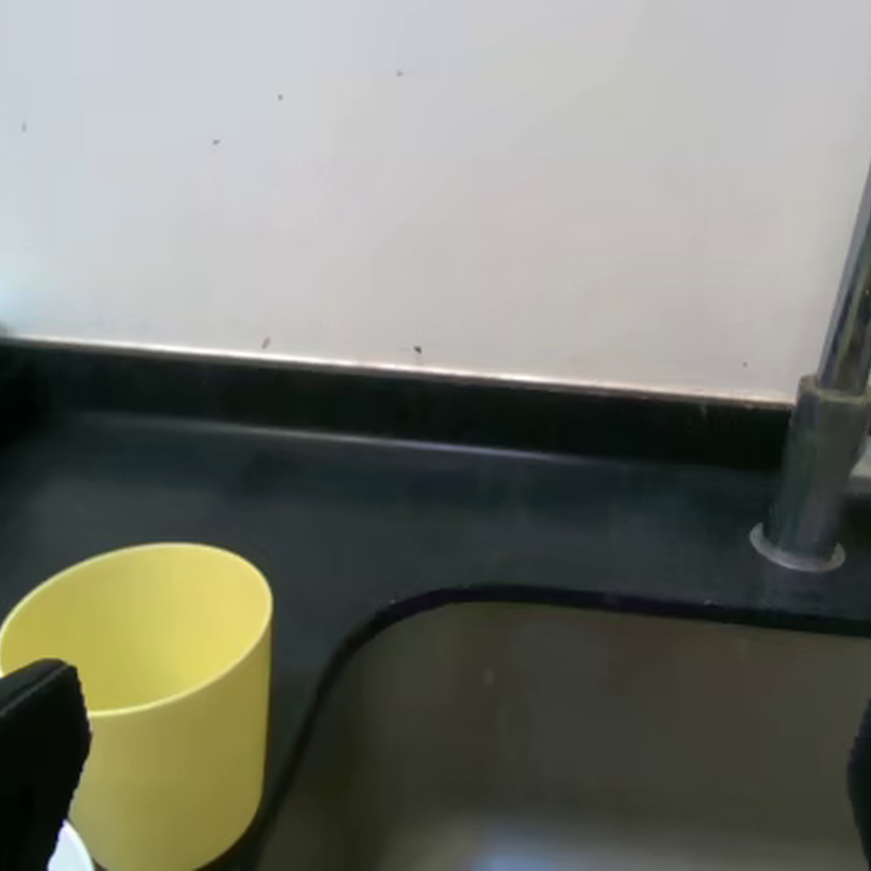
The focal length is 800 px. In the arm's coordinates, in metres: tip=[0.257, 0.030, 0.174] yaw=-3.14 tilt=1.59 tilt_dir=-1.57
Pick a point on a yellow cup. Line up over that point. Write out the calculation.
Yellow cup: at (151, 615)
Going straight down, the gripper lands: below the image
Error right in the image ≈ -0.107 m
Error up in the image ≈ 0.132 m
Image right, in the arm's axes = (cos(yaw), sin(yaw)) = (cos(-3.14), sin(-3.14)) = (-1.000, -0.002)
Image up, in the arm's axes = (-sin(yaw), cos(yaw)) = (0.002, -1.000)
Move = error right × image right + error up × image up = -0.107 × (-1.000, -0.002) + 0.132 × (0.002, -1.000) = (0.107, -0.132) m
Goal = tip + move = (0.257, 0.030) + (0.107, -0.132) = (0.364, -0.102) m
Distance to move = √(0.107² + (-0.132)²) = 0.170 m
Lined up before the move (within 0.02 m)? 0.170 ≥ 0.02, so no
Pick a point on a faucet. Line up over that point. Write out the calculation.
Faucet: at (845, 463)
Going straight down, the gripper lands: below the image
Error right in the image ≈ 0.172 m
Error up in the image ≈ 0.257 m
Image right, in the arm's axes = (cos(yaw), sin(yaw)) = (cos(-3.14), sin(-3.14)) = (-1.000, -0.002)
Image up, in the arm's axes = (-sin(yaw), cos(yaw)) = (0.002, -1.000)
Move = error right × image right + error up × image up = 0.172 × (-1.000, -0.002) + 0.257 × (0.002, -1.000) = (-0.171, -0.257) m
Goal = tip + move = (0.257, 0.030) + (-0.171, -0.257) = (0.086, -0.227) m
Distance to move = √((-0.171)² + (-0.257)²) = 0.309 m
Lined up before the move (within 0.02 m)? 0.309 ≥ 0.02, so no
